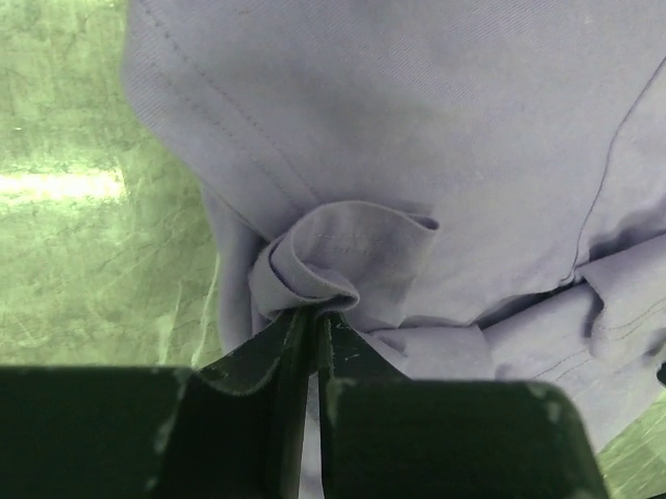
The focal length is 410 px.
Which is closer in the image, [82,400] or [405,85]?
[82,400]

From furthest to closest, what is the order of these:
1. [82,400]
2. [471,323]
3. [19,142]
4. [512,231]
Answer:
[471,323]
[512,231]
[19,142]
[82,400]

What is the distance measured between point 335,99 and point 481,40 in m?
0.045

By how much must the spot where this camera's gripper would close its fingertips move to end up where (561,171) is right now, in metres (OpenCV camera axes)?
(0.091, -0.048, 0.000)

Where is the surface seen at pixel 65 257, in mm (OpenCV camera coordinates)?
(-82, 2, 123)

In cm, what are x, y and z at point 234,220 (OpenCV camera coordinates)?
(-2.8, -0.9, 11.9)

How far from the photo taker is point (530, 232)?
0.160 metres

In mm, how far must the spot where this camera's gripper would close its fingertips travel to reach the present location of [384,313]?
26

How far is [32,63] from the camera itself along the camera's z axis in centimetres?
9.8

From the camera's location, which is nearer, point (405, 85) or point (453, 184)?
point (405, 85)

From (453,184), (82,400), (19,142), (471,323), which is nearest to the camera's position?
(82,400)

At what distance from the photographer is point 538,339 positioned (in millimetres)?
177

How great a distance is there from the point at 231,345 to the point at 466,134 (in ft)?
0.345

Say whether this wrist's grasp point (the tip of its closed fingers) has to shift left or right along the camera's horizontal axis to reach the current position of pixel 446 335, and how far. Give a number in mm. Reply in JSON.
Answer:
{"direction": "right", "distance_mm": 53}

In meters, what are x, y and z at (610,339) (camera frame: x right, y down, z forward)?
(0.117, 0.037, 0.169)

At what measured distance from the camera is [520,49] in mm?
117

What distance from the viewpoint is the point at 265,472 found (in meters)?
0.063

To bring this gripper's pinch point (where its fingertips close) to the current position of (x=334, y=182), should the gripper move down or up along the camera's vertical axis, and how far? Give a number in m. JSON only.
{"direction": "up", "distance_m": 0.039}

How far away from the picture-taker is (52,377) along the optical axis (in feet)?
0.108

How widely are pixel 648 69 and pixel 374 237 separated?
0.355 feet

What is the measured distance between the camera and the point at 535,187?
0.148m

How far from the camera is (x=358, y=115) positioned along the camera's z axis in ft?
0.366

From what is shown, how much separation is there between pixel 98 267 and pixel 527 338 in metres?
0.169

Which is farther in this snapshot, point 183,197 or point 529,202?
point 529,202

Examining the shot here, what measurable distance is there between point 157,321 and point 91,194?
0.164 ft

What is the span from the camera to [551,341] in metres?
0.180

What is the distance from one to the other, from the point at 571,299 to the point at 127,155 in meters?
0.179
